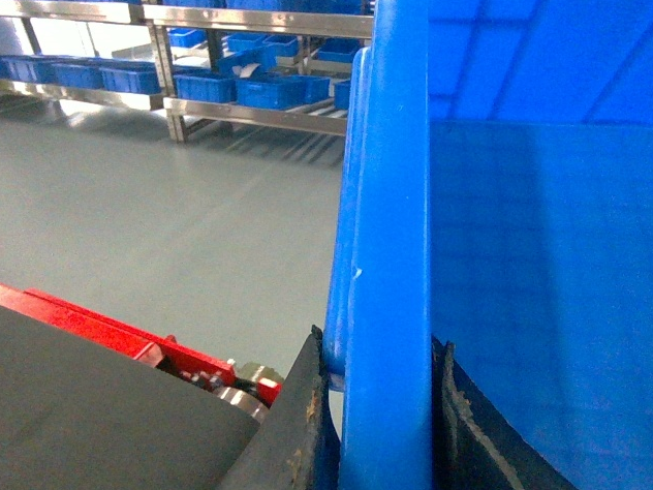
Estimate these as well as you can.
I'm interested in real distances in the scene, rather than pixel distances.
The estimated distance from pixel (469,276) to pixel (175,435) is 30.0 cm.
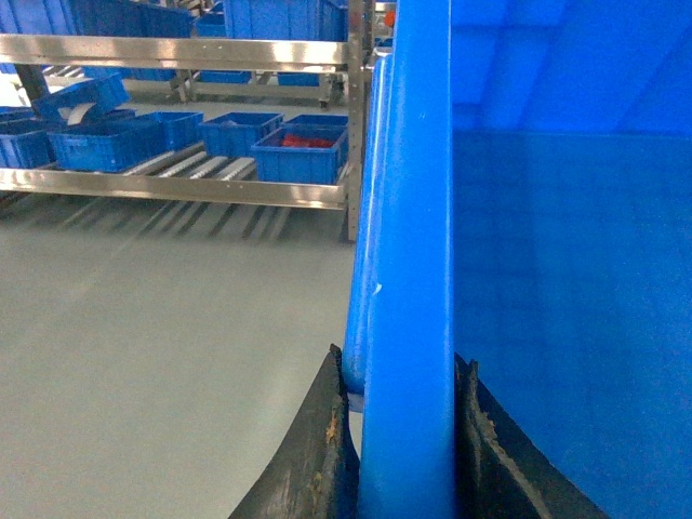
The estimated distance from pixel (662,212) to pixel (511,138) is 10.2 cm.
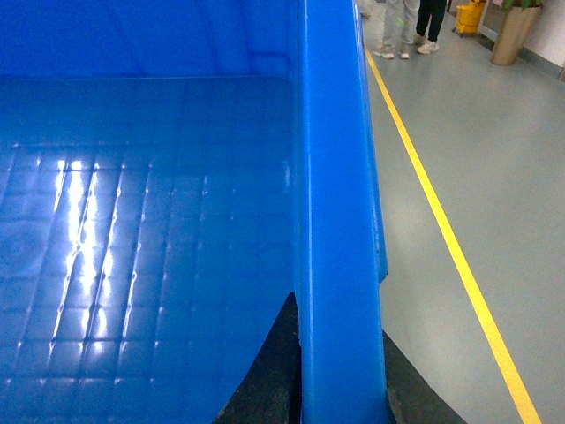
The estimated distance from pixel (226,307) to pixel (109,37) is 23.5 cm.
